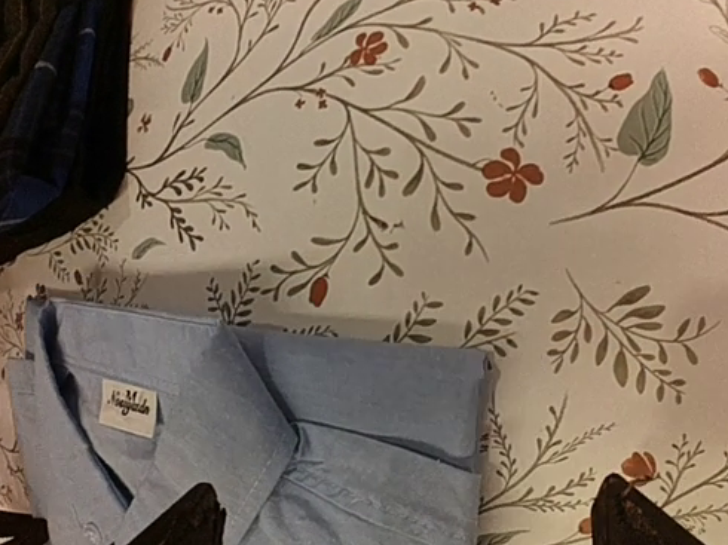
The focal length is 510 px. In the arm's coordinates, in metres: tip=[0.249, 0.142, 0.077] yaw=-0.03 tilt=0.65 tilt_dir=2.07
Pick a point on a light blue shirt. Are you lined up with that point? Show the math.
Light blue shirt: at (333, 446)
Where the gripper would land if it went straight down: (478, 435)
Offset right in the picture: about -0.050 m
Offset up in the picture: about -0.005 m
Picture right, in the arm's axes = (cos(yaw), sin(yaw)) = (cos(-0.03), sin(-0.03)) = (1.000, -0.030)
Picture up, in the arm's axes = (-sin(yaw), cos(yaw)) = (0.030, 1.000)
Move = offset right * picture right + offset up * picture up = -0.050 * (1.000, -0.030) + (-0.005) * (0.030, 1.000) = (-0.050, -0.004) m
Goal = tip + move = (0.249, 0.142) + (-0.050, -0.004) = (0.199, 0.138) m
Length of the move = sqrt((-0.050)^2 + (-0.004)^2) = 0.050 m
Lined up (within 0.02 m)? 0.050 >= 0.02, so no
